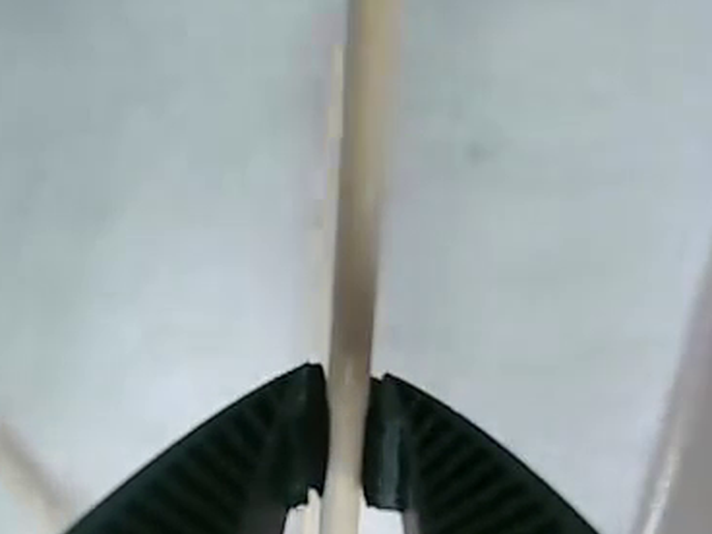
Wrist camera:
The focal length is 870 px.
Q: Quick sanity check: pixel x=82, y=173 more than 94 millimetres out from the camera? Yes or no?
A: yes
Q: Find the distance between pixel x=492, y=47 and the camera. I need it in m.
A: 0.186 metres
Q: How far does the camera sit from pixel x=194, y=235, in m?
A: 0.198 metres
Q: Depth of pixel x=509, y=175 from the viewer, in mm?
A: 196 millimetres
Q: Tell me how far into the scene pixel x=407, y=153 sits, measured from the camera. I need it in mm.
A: 193 millimetres
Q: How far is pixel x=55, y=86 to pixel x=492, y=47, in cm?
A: 9.1 centimetres
